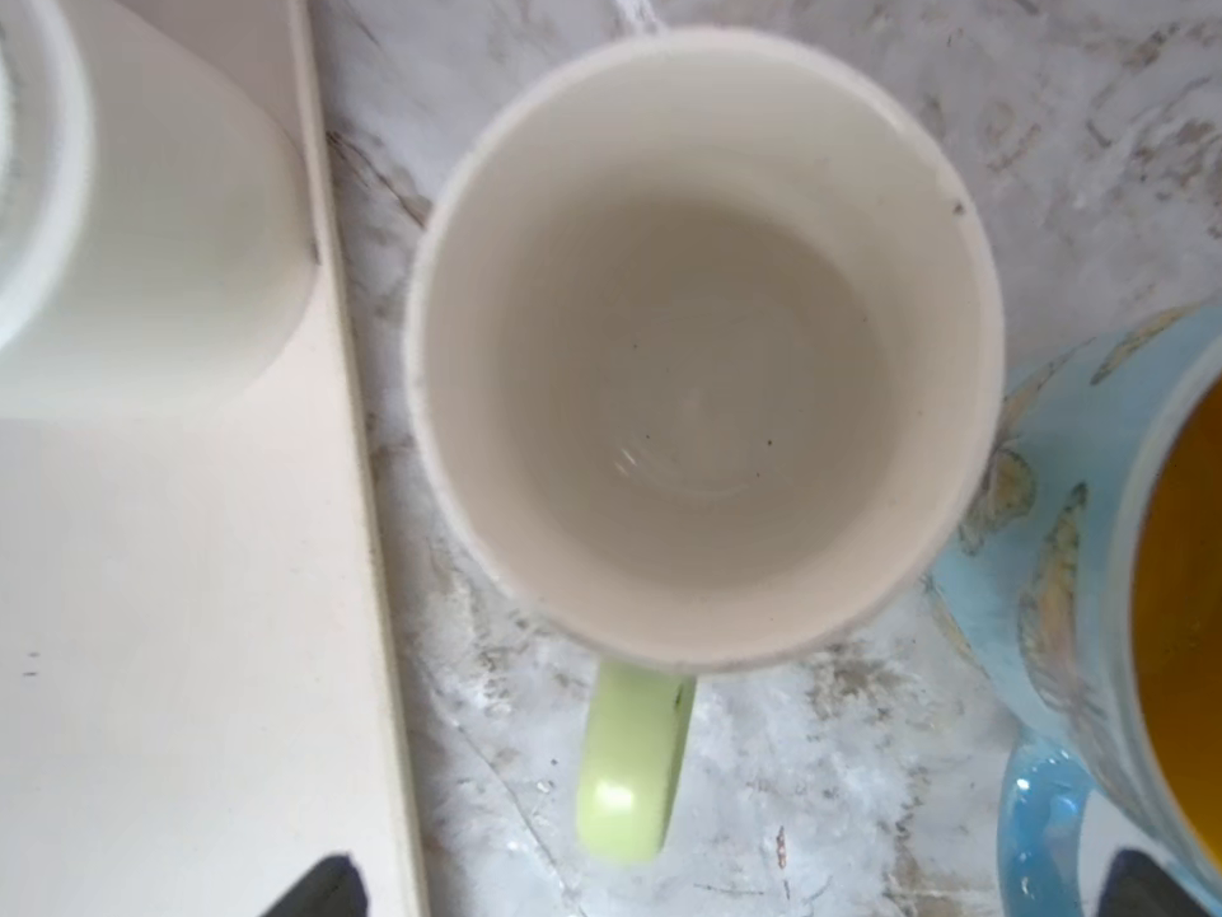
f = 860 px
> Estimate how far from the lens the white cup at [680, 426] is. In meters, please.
0.218 meters
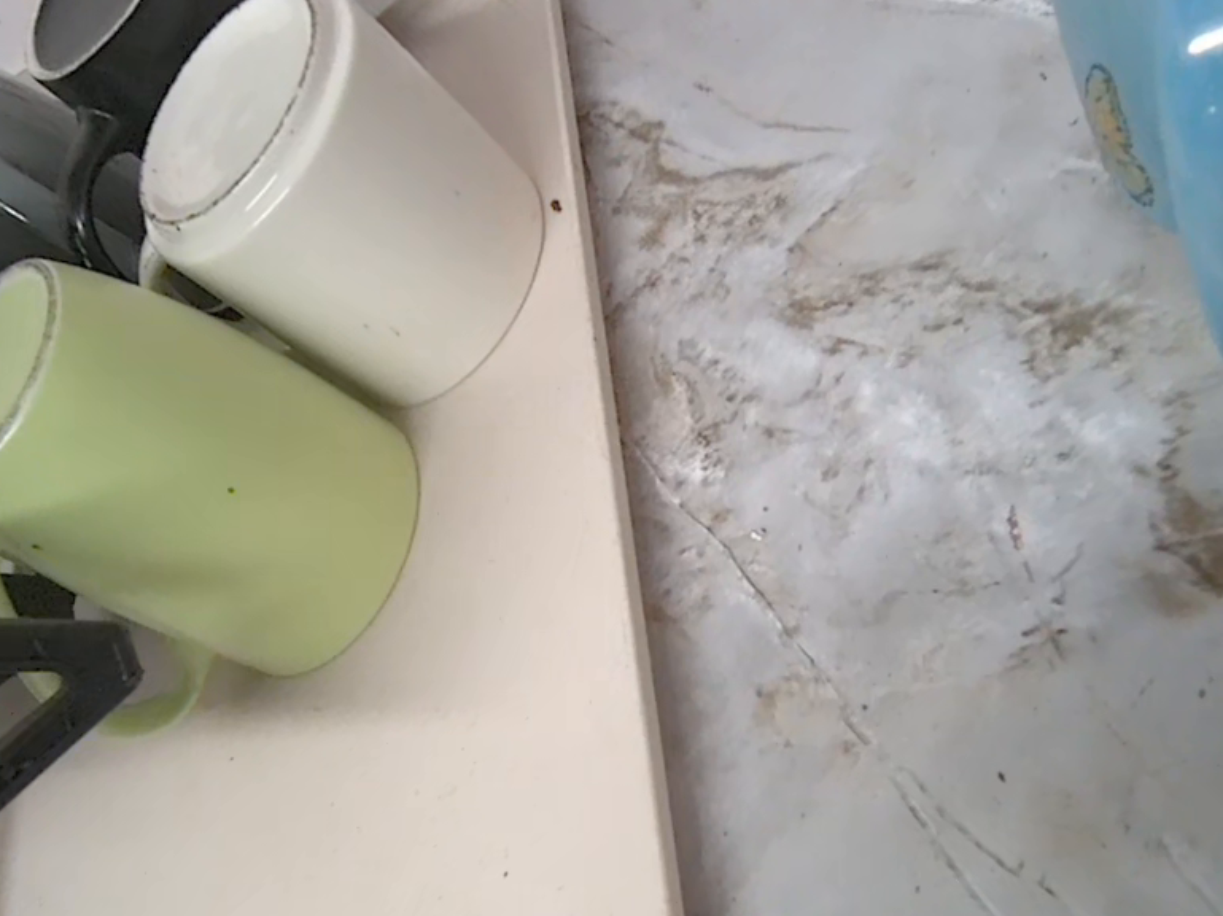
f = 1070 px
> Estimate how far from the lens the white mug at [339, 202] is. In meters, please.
0.273 meters
